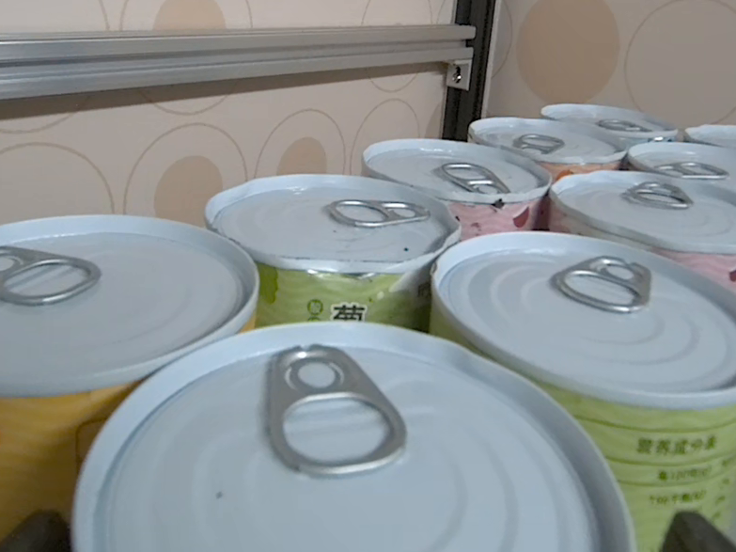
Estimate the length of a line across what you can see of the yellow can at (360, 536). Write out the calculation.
Physical size ≈ 6.9 cm
Edge pixels: (72, 536), (630, 536)
Apparent size = 630 - 72 = 558 px
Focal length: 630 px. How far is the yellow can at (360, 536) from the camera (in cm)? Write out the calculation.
Distance = focal length · physical size / apparent size = 630 · 6.9 / 558 = 7.8 cm
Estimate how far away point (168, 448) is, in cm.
9.0
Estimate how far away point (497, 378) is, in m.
0.110
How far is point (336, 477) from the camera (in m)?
0.089
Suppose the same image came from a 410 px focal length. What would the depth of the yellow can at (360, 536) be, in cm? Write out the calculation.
Distance = focal length · physical size / apparent size = 410 · 6.9 / 558 = 5.1 cm
